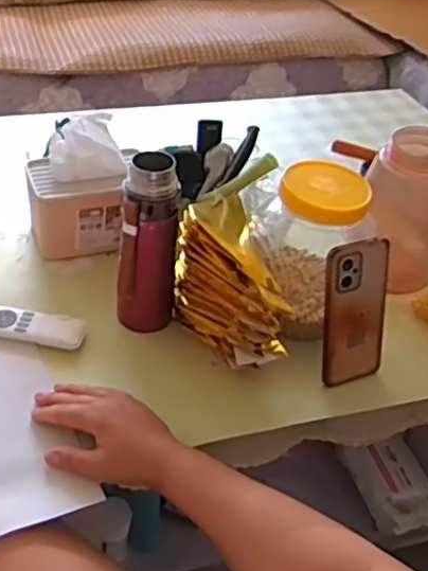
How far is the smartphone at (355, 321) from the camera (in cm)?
70.2
